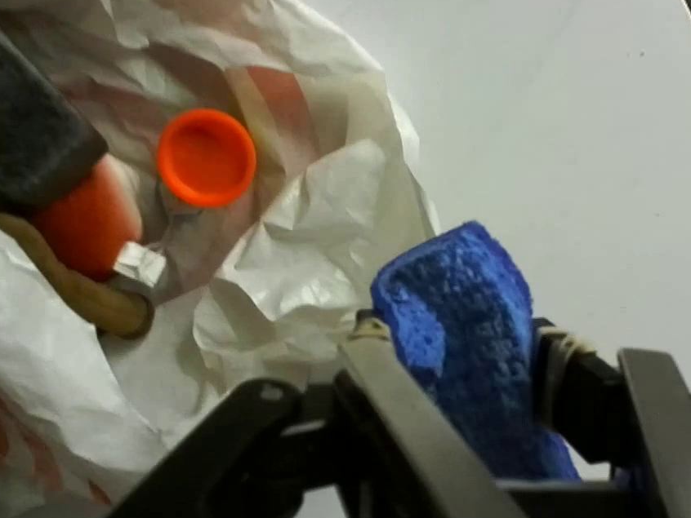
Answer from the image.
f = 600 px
Query: Would a finger opening of 10 centimeters be wide enough for the orange lid?
(A) No
(B) Yes
Result: (B)
Query: Versus the blue knitted cloth at column 448, row 292, is the orange lid further right or further left in the image?
(A) right
(B) left
Result: (B)
Query: depth check: moving the orange lid to the blue knitted cloth at column 448, row 292, does it go closer to the camera or farther from it?
(A) closer
(B) farther
Result: (A)
Query: To be placed on the blue knitted cloth at column 448, row 292, does the orange lid have to go down or up in the frame?
(A) up
(B) down
Result: (B)
